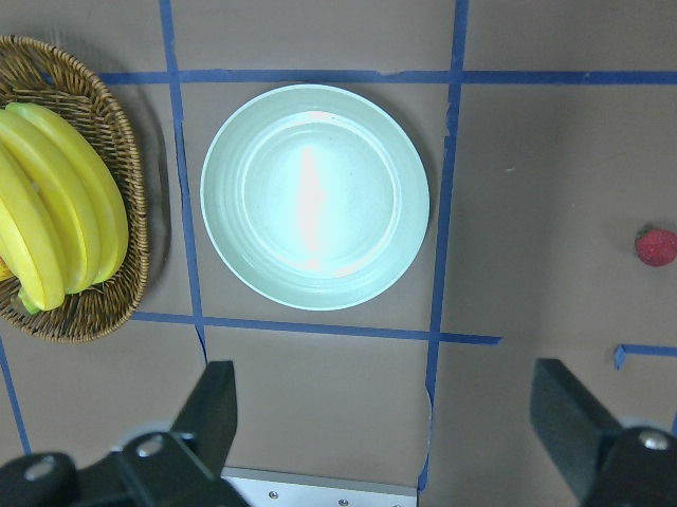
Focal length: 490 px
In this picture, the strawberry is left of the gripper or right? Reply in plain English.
Confirmed: right.

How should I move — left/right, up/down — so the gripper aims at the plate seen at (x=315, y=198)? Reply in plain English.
Translate 45 millimeters to the left and 28 millimeters up.

